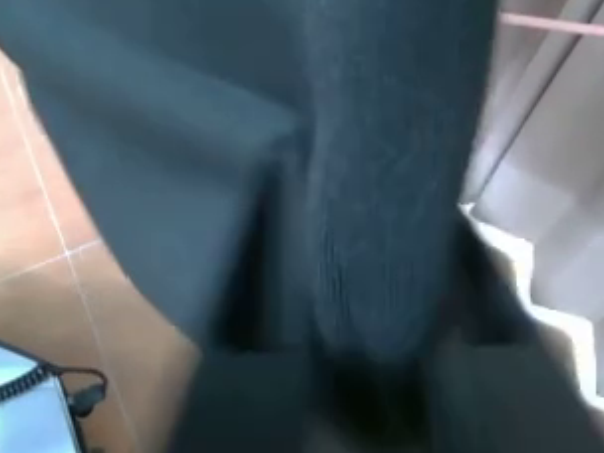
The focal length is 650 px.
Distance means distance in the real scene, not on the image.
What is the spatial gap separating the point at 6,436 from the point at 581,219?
36.55 inches

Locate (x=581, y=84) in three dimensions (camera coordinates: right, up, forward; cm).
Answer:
(41.1, 20.9, 92.9)

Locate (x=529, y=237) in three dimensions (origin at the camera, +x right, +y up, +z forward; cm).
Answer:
(43.8, -2.1, 124.1)

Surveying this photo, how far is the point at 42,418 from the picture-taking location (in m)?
0.872

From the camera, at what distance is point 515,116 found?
1099 millimetres

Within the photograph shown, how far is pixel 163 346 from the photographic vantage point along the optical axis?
1.172 metres

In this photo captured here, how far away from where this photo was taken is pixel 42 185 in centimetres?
127.2

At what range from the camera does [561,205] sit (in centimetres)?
111.0

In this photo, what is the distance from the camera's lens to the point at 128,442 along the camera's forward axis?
109.5 cm

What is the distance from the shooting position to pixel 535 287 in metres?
1.271

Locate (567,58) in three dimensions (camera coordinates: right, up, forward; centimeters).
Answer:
(39.1, 24.7, 92.8)

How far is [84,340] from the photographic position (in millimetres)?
1153

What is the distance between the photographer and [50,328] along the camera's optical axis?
1152mm
